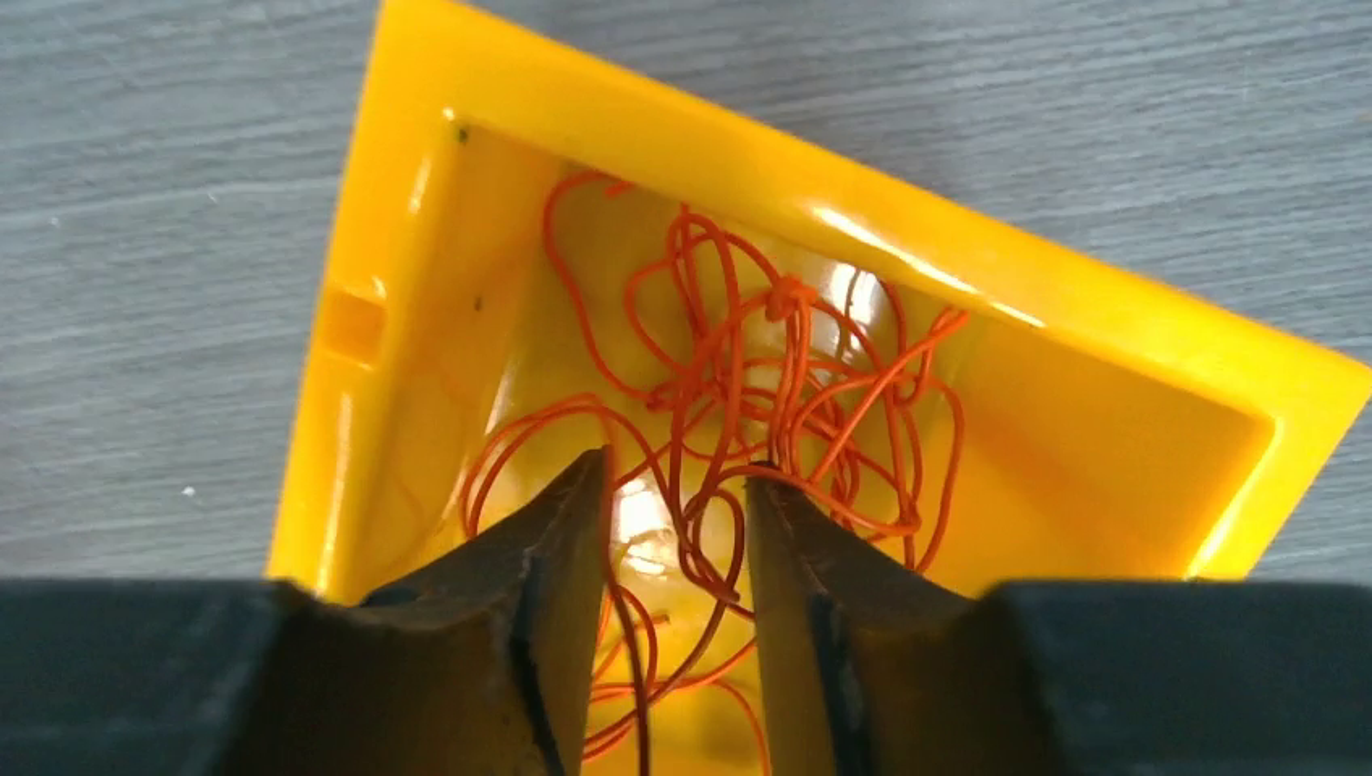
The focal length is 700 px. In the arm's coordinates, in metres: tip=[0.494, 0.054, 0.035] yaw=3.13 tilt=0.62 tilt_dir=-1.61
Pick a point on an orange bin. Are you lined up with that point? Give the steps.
Orange bin: at (1159, 416)
Spot straight below the gripper: (675, 455)
Error right in the image ≈ 0.069 m
Error up in the image ≈ 0.026 m
Image right, in the arm's axes = (cos(yaw), sin(yaw)) = (cos(3.13), sin(3.13)) = (-1.000, 0.012)
Image up, in the arm's axes = (-sin(yaw), cos(yaw)) = (-0.012, -1.000)
Move = error right · image right + error up · image up = 0.069 · (-1.000, 0.012) + 0.026 · (-0.012, -1.000) = (-0.069, -0.025) m
Goal = tip + move = (0.494, 0.054) + (-0.069, -0.025) = (0.425, 0.029) m
Length of the move = √((-0.069)² + (-0.025)²) = 0.073 m
Lined up (within 0.02 m)? 0.073 ≥ 0.02, so no
